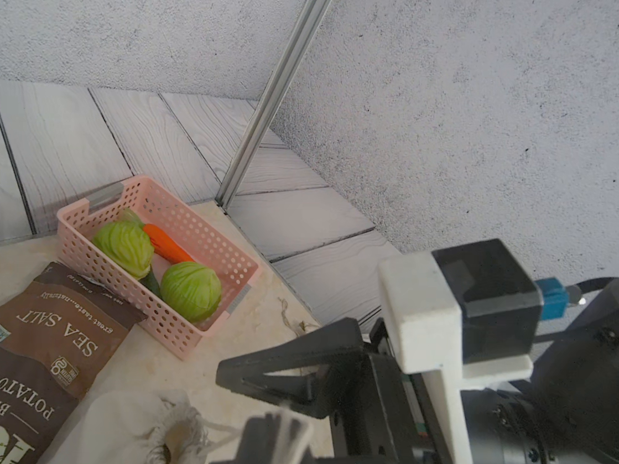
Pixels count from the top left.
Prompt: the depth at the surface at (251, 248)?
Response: 0.810 meters.

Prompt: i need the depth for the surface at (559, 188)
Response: 0.664 meters.

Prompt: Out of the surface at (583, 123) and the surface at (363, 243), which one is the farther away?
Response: The surface at (363, 243).

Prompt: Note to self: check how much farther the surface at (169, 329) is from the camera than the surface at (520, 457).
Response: 0.334 meters.

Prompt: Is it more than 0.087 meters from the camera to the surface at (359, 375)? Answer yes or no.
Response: Yes.

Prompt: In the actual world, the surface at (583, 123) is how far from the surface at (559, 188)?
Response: 0.098 meters.

